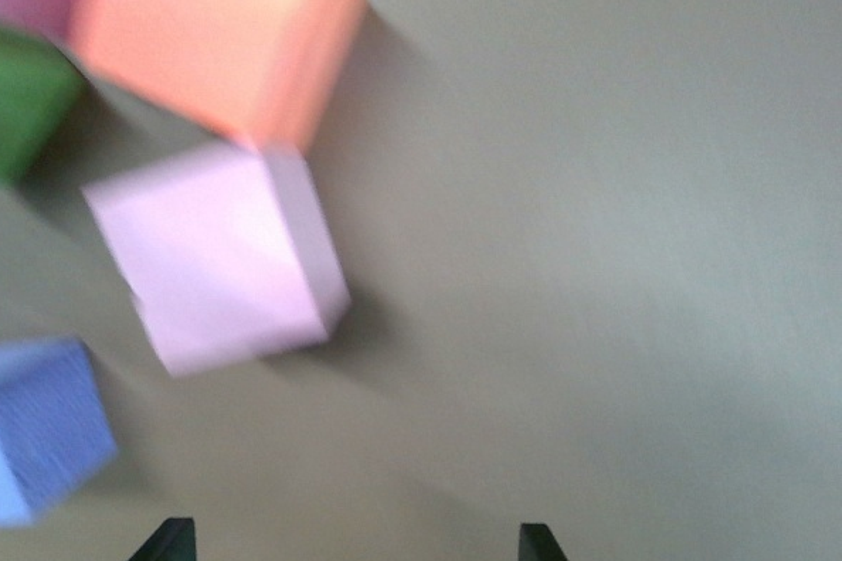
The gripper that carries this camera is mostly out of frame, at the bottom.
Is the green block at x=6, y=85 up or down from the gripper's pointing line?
Up.

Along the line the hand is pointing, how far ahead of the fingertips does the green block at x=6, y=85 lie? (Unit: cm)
4.2 centimeters.

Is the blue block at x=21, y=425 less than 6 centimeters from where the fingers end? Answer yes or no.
No.

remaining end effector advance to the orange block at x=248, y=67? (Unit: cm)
0.8 centimeters.

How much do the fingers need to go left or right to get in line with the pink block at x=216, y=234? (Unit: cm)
4.7 centimeters to the left.

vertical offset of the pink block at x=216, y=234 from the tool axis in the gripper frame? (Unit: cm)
9.6 centimeters up.

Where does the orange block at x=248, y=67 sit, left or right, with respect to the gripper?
Left.

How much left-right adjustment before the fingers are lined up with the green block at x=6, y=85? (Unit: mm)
127 millimeters to the left.

